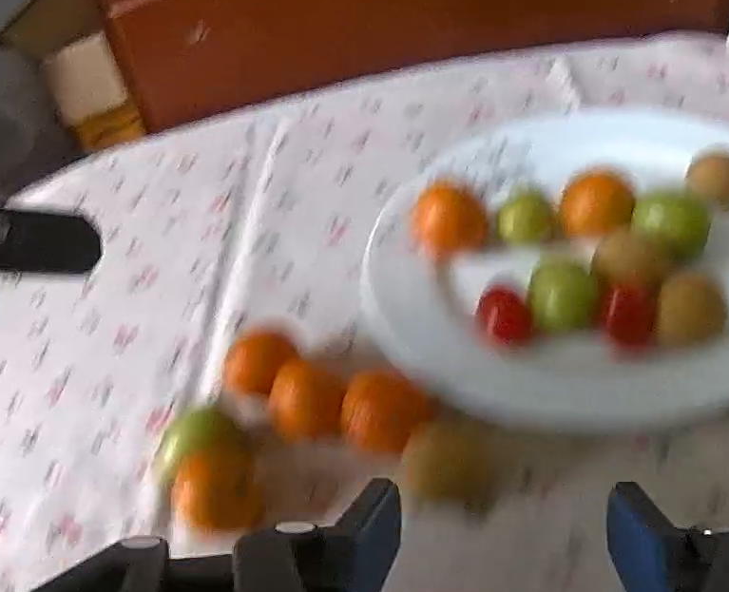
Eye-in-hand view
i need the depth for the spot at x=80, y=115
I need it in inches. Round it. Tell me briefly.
Measured from the camera, the spot at x=80, y=115 is 25 in away.
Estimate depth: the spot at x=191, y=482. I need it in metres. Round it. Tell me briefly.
The camera is separated from the spot at x=191, y=482 by 0.23 m.
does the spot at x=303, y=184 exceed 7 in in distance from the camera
Yep.
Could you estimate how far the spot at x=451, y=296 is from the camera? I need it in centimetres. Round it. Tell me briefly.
The spot at x=451, y=296 sits 30 cm from the camera.
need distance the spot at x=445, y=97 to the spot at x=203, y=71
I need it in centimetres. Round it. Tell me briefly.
A string stretched from the spot at x=445, y=97 to the spot at x=203, y=71 would measure 17 cm.
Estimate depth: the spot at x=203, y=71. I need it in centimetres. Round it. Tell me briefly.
From the viewpoint of this photo, the spot at x=203, y=71 is 48 cm away.
